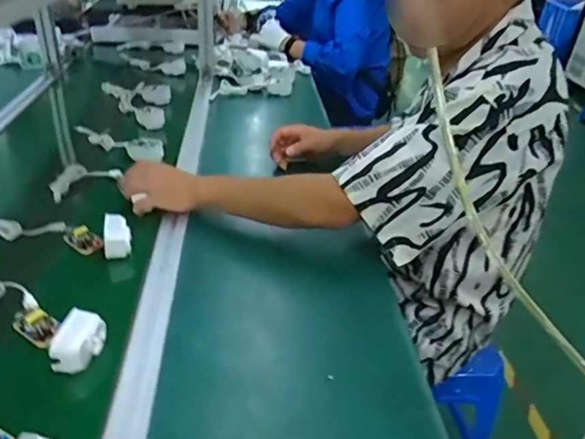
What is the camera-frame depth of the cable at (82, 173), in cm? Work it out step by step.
Opposite edges: (52, 196), (121, 170)
Real size across the view: about 13.4 cm
Size in the image = sqrt((121 - 52)^2 + (196 - 170)^2) = 74 px
Focal length: about 510 px
Depth = focal length * real size / size in the image = 510 * 13.4 / 74 = 92.4 cm
